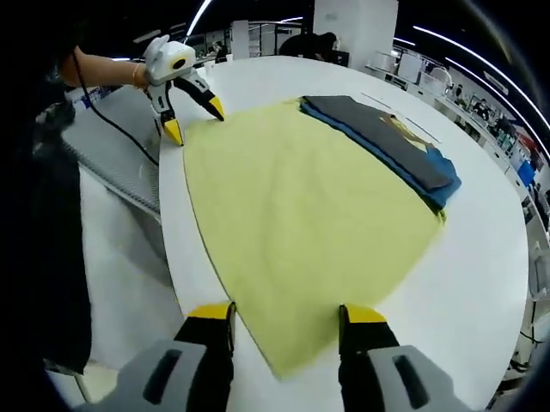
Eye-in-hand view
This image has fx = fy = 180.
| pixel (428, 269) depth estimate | 12.8 cm |
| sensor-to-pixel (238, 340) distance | 10.1 cm |
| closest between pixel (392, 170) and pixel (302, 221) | pixel (302, 221) |
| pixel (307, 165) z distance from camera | 19.7 cm |
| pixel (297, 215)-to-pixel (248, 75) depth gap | 37.0 cm |
